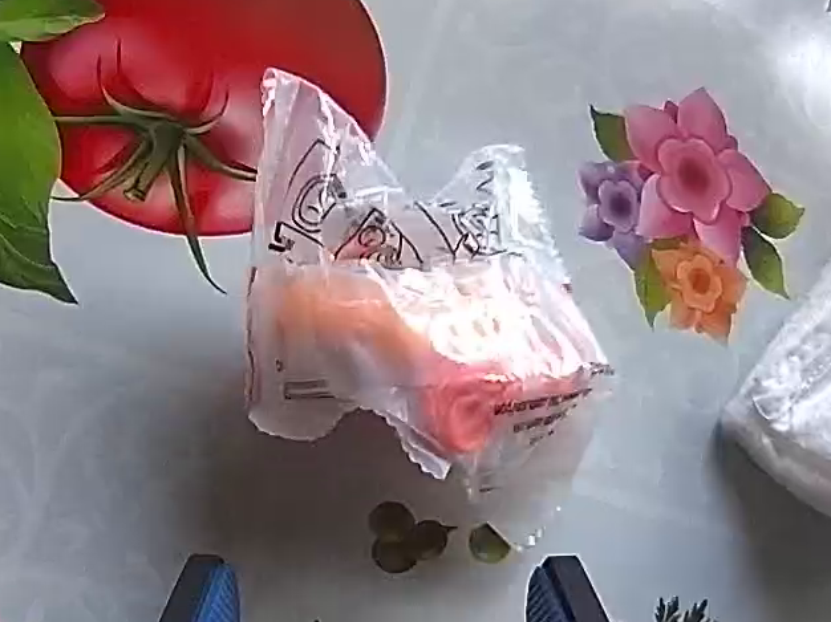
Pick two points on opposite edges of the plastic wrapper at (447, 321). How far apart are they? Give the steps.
Physical span ≈ 5.2 cm
Edge pixels: (253, 259), (610, 374)
Span in the image = √((610 - 253)² + (374 - 259)²) = 375 px
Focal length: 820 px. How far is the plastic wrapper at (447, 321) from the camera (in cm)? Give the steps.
Distance = focal length × physical span / span in the image = 820 × 5.2 / 375 = 11.4 cm
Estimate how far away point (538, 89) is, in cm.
16.0
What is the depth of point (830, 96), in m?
0.185
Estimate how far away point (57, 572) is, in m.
0.125
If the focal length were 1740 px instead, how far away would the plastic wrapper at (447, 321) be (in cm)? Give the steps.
Distance = focal length × physical span / span in the image = 1740 × 5.2 / 375 = 24.1 cm
